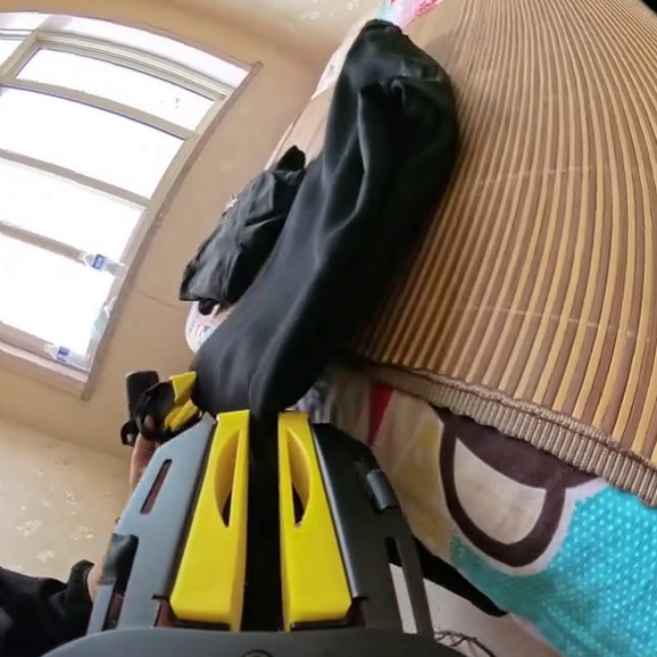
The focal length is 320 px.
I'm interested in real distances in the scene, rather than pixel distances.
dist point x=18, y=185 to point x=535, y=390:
79 inches
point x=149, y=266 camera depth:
51 inches
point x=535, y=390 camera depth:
5 inches
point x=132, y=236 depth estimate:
52 inches
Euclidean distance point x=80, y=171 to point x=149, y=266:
27 inches
